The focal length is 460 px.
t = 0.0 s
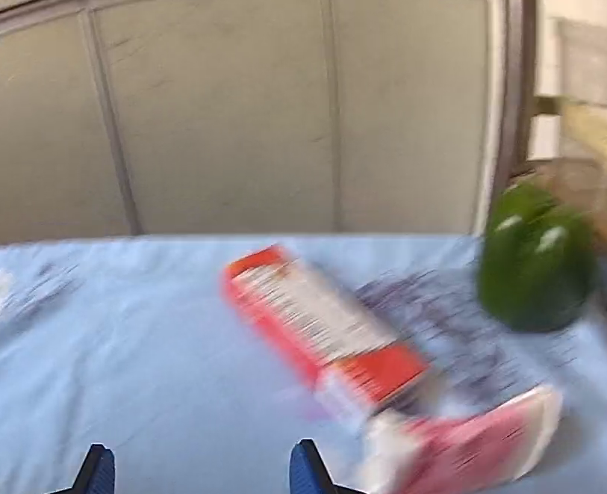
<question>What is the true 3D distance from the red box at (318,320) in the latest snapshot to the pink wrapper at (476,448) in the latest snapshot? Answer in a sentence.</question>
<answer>The real-world distance between the red box at (318,320) in the latest snapshot and the pink wrapper at (476,448) in the latest snapshot is approximately 0.113 m.</answer>
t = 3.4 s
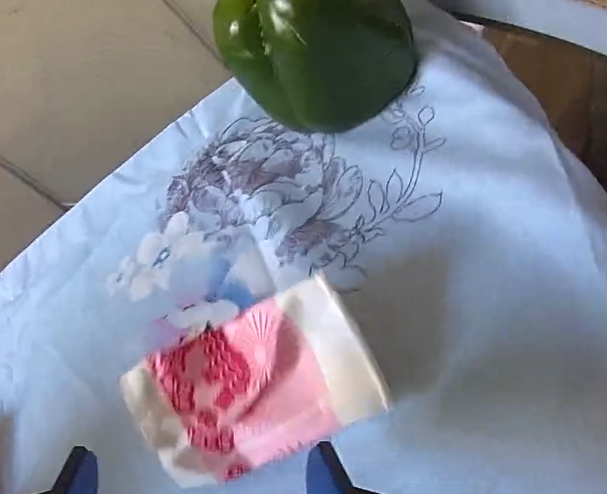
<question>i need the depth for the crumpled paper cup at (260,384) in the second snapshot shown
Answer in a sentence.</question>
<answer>The crumpled paper cup at (260,384) in the second snapshot shown lies at roughly 0.131 m from the camera.</answer>
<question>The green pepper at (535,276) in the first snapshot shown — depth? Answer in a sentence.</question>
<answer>From the lens, the green pepper at (535,276) in the first snapshot shown is about 0.245 m away.</answer>
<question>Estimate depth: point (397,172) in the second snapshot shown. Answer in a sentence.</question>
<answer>Point (397,172) in the second snapshot shown has a depth from the camera of 0.197 m.</answer>
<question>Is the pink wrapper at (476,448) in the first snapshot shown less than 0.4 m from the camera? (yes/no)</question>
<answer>Yes.</answer>
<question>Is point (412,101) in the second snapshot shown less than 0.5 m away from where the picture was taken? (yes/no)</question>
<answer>Yes.</answer>
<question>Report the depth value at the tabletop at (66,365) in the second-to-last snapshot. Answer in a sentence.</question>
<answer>Measured from the camera, the tabletop at (66,365) in the second-to-last snapshot is 0.249 m away.</answer>
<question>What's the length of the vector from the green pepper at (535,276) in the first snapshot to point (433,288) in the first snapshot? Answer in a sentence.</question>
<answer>The Euclidean distance from the green pepper at (535,276) in the first snapshot to point (433,288) in the first snapshot measures 0.079 m.</answer>
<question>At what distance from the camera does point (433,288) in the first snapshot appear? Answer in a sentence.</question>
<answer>Judging by eye, point (433,288) in the first snapshot is 0.307 m from the camera.</answer>
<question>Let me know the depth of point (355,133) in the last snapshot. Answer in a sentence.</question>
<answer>The range from the camera to point (355,133) in the last snapshot is 0.223 m.</answer>
